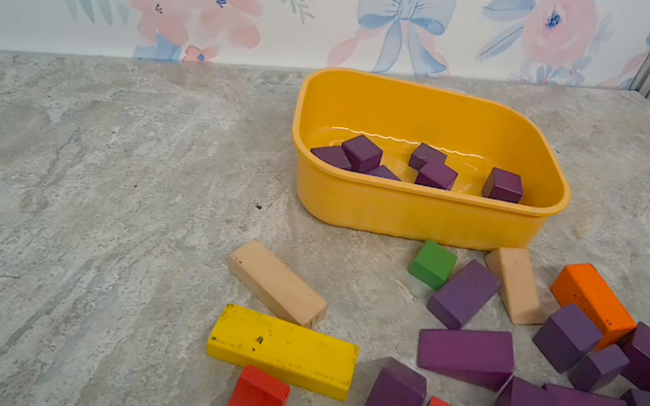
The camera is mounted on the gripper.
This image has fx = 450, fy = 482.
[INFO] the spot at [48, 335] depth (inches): 11.5
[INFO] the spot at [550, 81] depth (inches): 28.7
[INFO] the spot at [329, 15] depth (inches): 22.5
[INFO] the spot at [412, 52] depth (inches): 24.9
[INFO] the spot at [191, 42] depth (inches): 21.8
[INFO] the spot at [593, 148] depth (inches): 22.1
